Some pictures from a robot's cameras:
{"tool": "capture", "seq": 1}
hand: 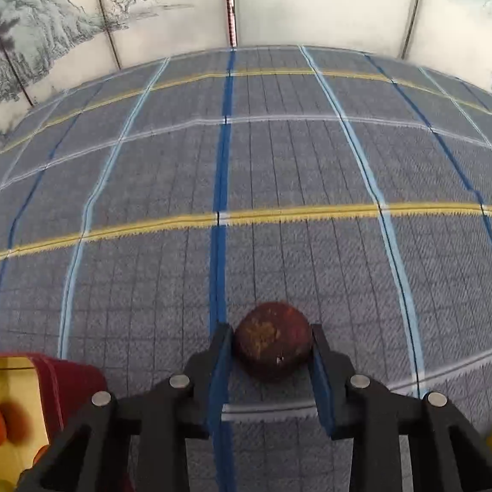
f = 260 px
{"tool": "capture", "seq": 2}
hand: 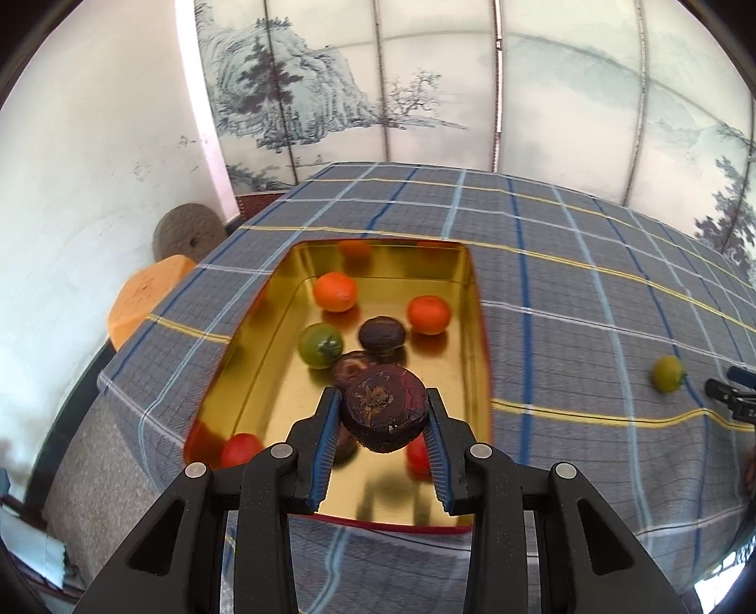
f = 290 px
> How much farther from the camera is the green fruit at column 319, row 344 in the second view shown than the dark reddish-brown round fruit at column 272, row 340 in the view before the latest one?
0.106 m
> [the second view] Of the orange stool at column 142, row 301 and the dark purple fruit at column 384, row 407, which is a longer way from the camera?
The orange stool
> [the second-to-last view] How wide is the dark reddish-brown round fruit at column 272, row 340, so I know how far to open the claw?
About 0.034 m
